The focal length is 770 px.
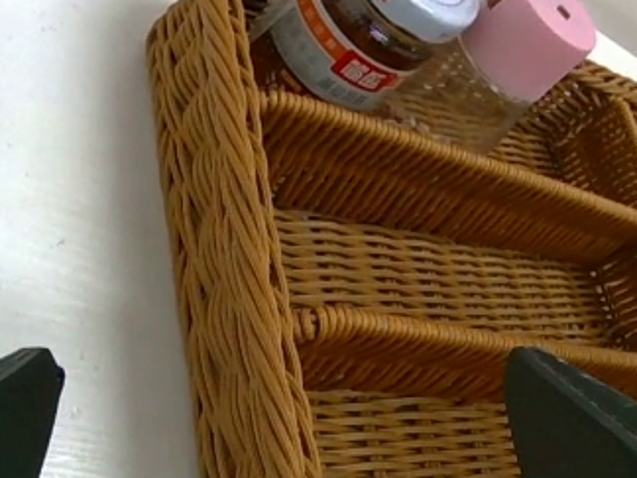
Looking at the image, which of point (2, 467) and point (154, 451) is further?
point (154, 451)

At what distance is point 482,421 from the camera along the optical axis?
329 mm

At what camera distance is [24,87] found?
287 millimetres

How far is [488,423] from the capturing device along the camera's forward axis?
1.085 ft

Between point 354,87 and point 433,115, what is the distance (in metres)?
0.044

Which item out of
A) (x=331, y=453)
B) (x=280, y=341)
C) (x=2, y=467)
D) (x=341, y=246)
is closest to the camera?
(x=2, y=467)

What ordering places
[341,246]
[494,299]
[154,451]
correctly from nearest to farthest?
[154,451] → [341,246] → [494,299]

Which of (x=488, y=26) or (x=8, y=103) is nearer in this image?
(x=8, y=103)

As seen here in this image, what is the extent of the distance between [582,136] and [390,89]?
19.9cm

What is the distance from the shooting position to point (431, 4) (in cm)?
27.9

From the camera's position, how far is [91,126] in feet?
0.974

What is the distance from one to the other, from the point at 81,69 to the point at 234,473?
17.3cm

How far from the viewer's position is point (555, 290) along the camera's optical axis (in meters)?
0.411

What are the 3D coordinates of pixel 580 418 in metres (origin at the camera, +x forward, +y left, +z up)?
(0.108, -0.037, -0.025)

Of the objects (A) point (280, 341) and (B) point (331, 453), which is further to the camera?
(B) point (331, 453)

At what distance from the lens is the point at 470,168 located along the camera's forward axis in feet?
1.056

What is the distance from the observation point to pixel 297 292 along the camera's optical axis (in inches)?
12.11

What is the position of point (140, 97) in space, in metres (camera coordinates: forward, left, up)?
(0.319, 0.074, 0.058)

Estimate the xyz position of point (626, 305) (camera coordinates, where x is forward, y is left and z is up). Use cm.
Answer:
(41.8, -16.7, -3.7)

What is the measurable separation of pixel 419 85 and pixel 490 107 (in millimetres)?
31

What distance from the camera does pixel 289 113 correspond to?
0.891ft

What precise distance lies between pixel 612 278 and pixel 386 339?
0.234 metres

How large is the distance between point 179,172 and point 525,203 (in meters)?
0.162
